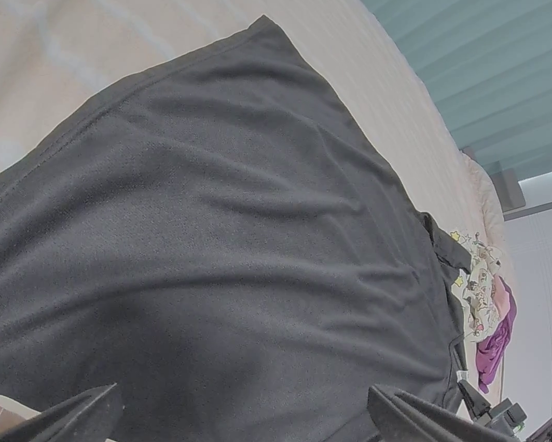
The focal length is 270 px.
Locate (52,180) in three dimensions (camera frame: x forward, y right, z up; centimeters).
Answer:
(10.9, -11.1, 2.4)

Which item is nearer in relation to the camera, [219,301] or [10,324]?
[10,324]

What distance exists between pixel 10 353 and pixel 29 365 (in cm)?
1.1

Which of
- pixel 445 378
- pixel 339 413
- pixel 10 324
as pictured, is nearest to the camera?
pixel 10 324

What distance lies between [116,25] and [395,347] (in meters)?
0.419

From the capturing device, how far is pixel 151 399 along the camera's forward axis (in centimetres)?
10.9

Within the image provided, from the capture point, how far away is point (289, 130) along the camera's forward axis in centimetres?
25.2

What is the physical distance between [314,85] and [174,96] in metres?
0.198

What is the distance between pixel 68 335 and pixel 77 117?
0.121 m

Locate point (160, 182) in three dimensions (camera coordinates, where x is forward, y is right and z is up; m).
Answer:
(0.150, -0.067, 0.024)

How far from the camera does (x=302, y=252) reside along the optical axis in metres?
0.217

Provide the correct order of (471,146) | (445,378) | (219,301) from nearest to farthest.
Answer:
1. (219,301)
2. (445,378)
3. (471,146)

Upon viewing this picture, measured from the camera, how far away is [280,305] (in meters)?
0.186

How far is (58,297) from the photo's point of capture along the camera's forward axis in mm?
96

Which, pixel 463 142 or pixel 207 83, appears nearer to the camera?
pixel 207 83

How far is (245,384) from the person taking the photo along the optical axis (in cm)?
14.6

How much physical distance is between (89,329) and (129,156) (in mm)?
97

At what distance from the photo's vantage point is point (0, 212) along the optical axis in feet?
0.289

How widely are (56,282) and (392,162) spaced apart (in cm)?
47.1

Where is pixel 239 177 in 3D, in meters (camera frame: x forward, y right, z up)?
(0.193, -0.026, 0.032)

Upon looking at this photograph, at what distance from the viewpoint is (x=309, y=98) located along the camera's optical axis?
1.001 feet

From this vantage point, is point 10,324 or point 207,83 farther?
point 207,83

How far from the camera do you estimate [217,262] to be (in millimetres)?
160
